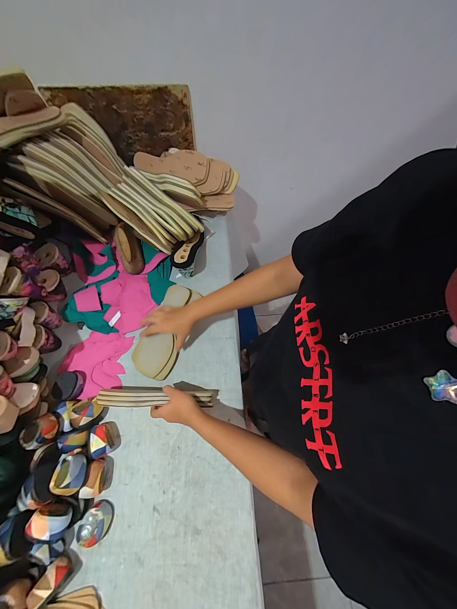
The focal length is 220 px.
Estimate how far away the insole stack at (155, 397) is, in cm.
49.3
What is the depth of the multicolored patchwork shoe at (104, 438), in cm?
48.1
